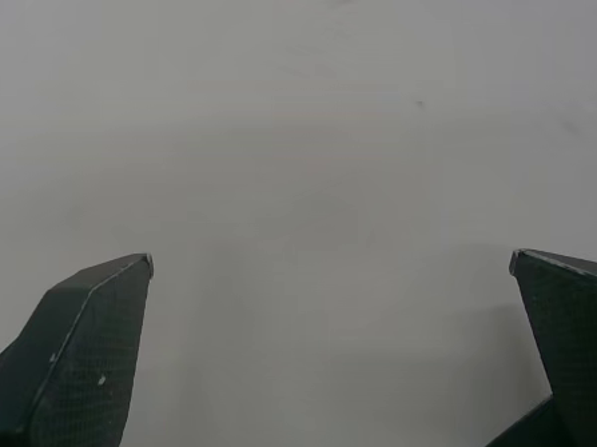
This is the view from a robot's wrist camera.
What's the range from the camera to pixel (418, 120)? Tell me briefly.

It's 5.3 inches away.

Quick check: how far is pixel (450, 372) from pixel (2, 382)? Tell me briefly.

I'd say 3.0 inches.

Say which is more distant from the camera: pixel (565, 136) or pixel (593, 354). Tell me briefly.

Pixel (565, 136) is further away.

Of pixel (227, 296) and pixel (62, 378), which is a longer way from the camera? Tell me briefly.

Pixel (227, 296) is further away.

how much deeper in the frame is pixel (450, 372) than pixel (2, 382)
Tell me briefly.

Approximately 1.6 inches.

